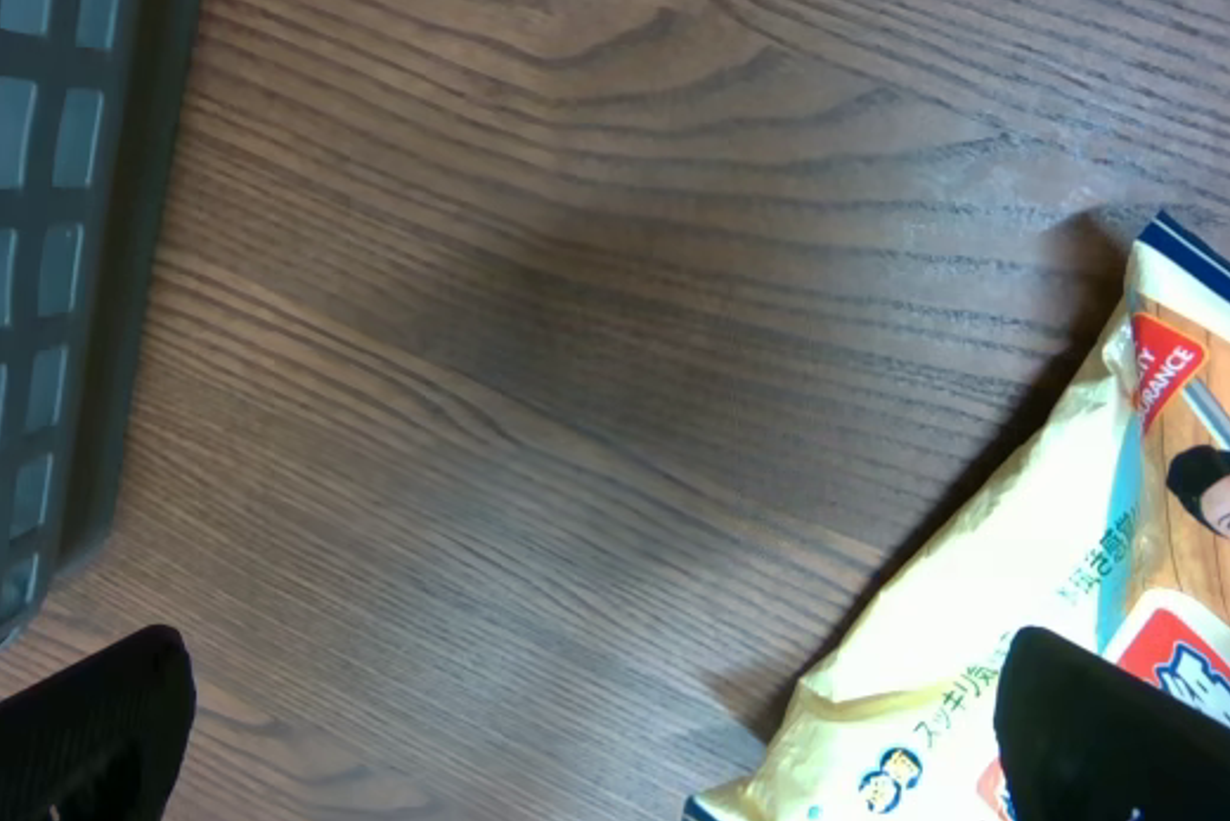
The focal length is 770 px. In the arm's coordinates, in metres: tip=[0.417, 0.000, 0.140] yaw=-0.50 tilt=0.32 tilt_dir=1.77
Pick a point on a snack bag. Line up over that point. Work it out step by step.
Snack bag: at (1141, 538)
Where the gripper would land: (677, 412)
Offset right in the image ≈ 0.115 m
Offset up in the image ≈ -0.016 m
Image right, in the arm's axes = (cos(yaw), sin(yaw)) = (cos(-0.50), sin(-0.50)) = (0.878, -0.479)
Image up, in the arm's axes = (-sin(yaw), cos(yaw)) = (0.479, 0.878)
Move = offset right * image right + offset up * image up = 0.115 * (0.878, -0.479) + (-0.016) * (0.479, 0.878) = (0.093, -0.069) m
Goal = tip + move = (0.417, 0.000) + (0.093, -0.069) = (0.510, -0.069) m
Distance to move = sqrt(0.093^2 + (-0.069)^2) = 0.116 m
Lined up before the move (within 0.02 m)? 0.116 >= 0.02, so no
